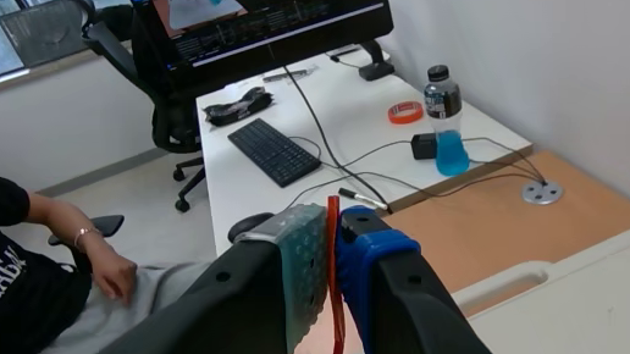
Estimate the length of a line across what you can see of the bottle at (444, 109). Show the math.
True size ≈ 23.0 cm
Opposite edges: (438, 66), (454, 175)
Size in the image = √((454 − 438)² + (175 − 66)²) = 110 px
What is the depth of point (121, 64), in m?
2.423
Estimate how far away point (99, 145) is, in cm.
317.7
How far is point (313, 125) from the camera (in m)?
1.365
